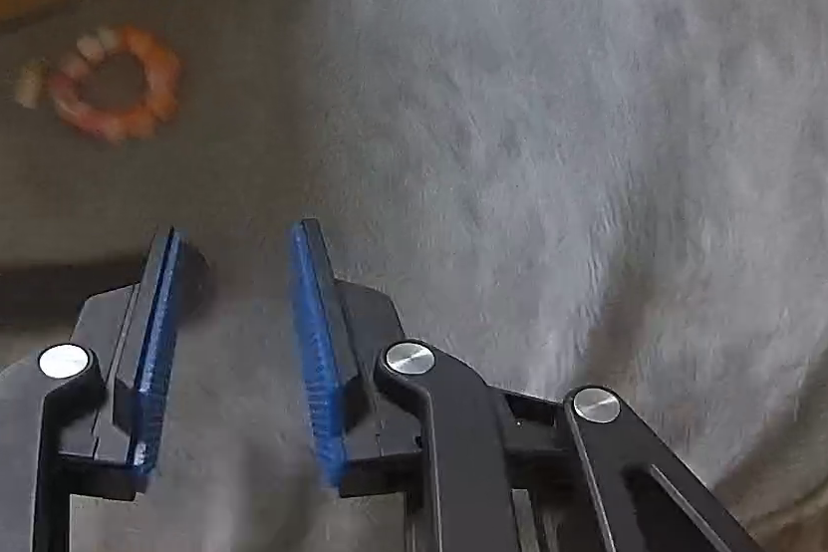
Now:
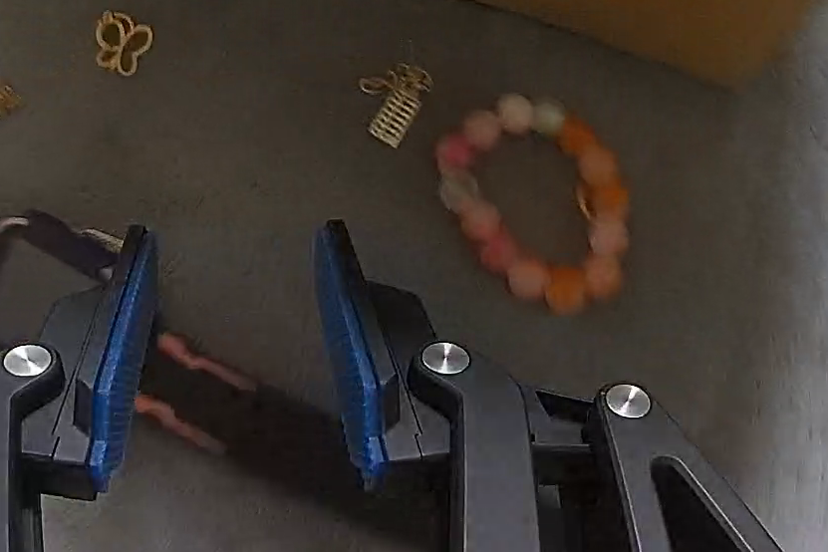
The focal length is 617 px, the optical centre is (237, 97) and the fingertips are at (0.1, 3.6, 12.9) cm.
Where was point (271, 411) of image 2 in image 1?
[8, 279]
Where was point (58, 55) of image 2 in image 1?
out of view
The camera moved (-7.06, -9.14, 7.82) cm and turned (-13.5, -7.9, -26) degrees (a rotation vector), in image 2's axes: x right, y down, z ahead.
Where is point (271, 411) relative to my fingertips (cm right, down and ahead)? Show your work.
Same point in image 1: (8, 279)
Lens distortion: significant, but it mostly cancels in the depth
Without the rotation = (8, 279) rotated by (13.5, 7.9, 26) degrees = (81, 37)
Shift in y = 37 - 411 = -374 px
Pixels from centre = 37 - 97 = -60 px
Depth = (focal length * move down - pixels from centre * move ahead) / shift = (617 * (-9.14) - (-60) * 7.82) / (-374) = (-5639.38 - (-469.2)) / (-374) = -5170.18 / (-374) = 13.8 cm
Right of the camera: about 0.8 cm
Down from the camera: about 7.8 cm
Offset = (right, down, depth) - fingertips = (0.8, 7.8, 13.8) - (0.1, 3.6, 12.9) = (0.7, 4.2, 0.9) cm
Is that point where the fingertips would close? no
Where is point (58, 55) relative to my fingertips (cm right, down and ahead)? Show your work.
Same point in image 1: out of view, so can't triangulate
Depth: about 19.0 cm
Right of the camera: about -5.7 cm
Down from the camera: about -1.3 cm
Offset = (right, down, depth) - fingertips = (-5.7, -1.3, 19.0) - (0.1, 3.6, 12.9) = (-5.8, -4.9, 6.1) cm
Is that point where the fingertips would close? no
